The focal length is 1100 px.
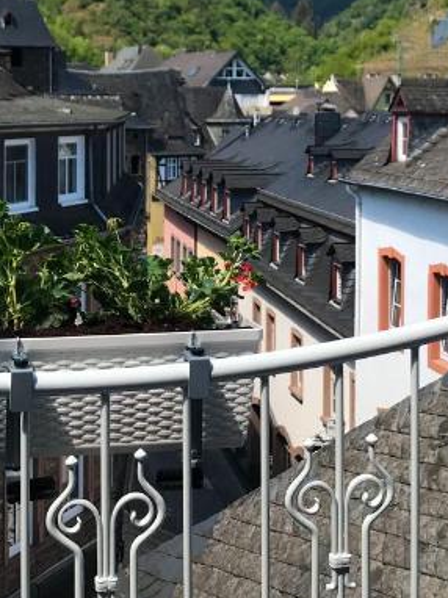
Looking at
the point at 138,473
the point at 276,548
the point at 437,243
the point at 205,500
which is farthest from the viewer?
the point at 205,500

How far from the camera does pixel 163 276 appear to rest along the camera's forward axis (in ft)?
11.2

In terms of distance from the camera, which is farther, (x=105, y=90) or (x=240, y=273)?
(x=105, y=90)

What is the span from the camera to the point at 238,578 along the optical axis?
4.15m

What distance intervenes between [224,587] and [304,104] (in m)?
53.2

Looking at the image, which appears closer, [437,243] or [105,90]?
[437,243]

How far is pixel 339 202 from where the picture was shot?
69.5 ft

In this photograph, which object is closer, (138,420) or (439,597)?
(138,420)

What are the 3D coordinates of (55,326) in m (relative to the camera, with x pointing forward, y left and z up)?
(3.25, 0.48, -0.08)

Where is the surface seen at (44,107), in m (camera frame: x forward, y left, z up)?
(18.50, 3.00, 3.22)

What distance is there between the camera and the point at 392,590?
3.51 m

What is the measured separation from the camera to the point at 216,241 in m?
26.6

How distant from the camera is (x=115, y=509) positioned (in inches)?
68.5

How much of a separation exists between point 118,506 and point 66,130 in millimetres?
15918

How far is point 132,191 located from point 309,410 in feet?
18.9

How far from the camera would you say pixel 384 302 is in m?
18.1

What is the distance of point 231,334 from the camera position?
308 centimetres

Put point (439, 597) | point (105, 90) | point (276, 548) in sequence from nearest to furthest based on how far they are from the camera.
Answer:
point (439, 597) < point (276, 548) < point (105, 90)

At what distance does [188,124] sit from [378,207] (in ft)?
103

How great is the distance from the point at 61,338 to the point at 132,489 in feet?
3.70

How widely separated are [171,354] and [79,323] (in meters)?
0.33

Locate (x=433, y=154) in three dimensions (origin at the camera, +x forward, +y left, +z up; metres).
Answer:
(17.81, -3.45, 2.39)

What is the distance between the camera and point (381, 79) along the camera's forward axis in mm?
61339
